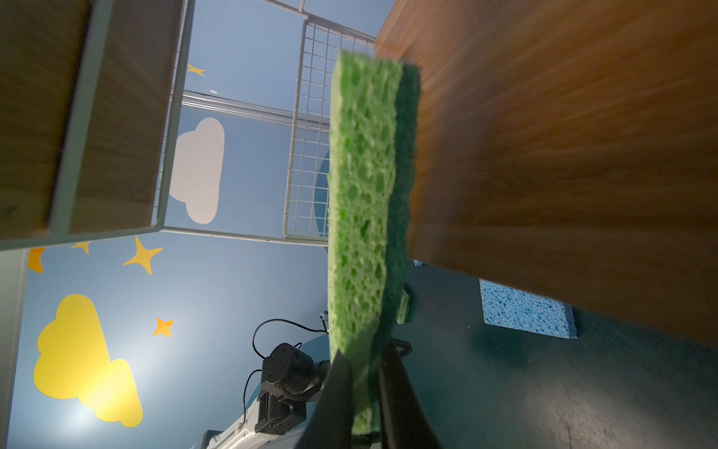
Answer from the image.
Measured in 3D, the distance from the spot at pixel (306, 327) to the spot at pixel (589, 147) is 37.9 in.
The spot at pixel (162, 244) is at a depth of 29.6 in.
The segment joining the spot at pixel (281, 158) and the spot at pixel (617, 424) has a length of 34.7 in.
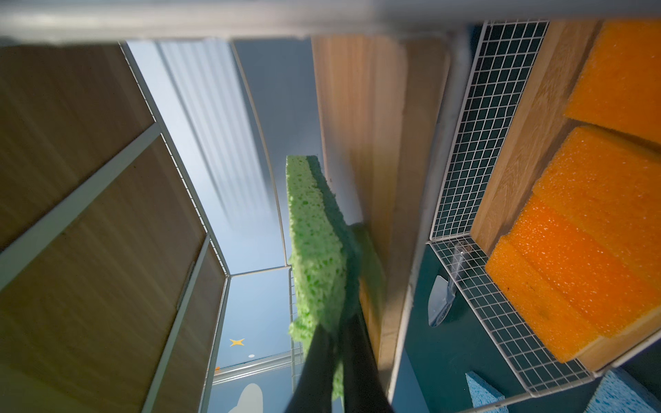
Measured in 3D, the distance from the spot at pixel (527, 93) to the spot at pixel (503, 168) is 3.5 in.
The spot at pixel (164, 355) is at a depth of 7.2 in.
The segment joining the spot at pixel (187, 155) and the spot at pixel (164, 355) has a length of 10.5 in.
